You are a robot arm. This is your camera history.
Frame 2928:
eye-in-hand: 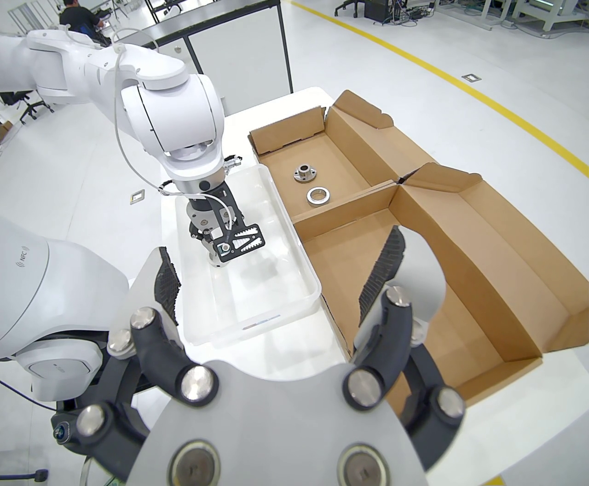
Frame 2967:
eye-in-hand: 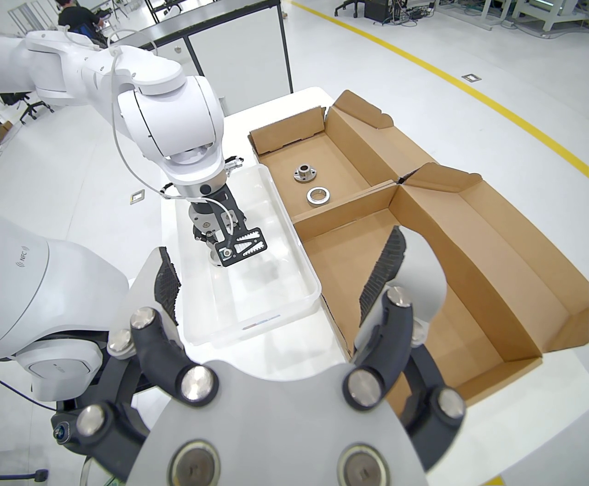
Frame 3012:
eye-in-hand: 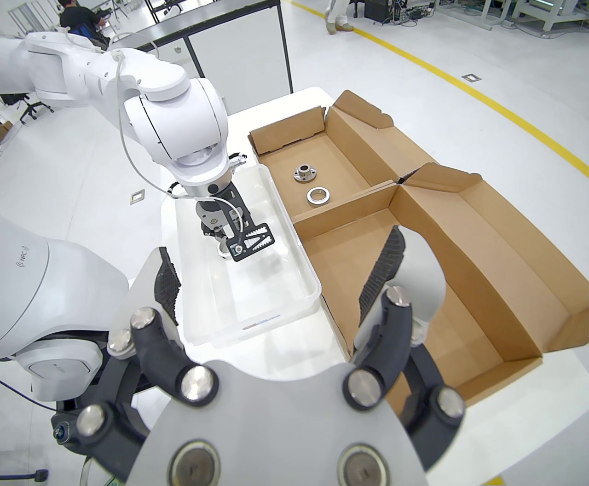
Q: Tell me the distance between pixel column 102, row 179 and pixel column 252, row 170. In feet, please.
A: 6.9
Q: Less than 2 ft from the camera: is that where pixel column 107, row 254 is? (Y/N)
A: N
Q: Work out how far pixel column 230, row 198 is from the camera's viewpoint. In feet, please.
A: 1.1
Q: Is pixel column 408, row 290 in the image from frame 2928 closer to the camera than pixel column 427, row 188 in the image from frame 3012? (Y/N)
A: Y
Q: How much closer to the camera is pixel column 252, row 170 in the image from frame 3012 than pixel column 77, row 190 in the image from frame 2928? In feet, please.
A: 4.7
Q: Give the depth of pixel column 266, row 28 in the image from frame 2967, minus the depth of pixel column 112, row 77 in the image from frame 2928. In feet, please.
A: 1.9
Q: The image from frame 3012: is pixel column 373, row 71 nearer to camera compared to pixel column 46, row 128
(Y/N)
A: Y
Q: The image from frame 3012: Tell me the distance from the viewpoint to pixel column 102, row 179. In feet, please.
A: 6.2
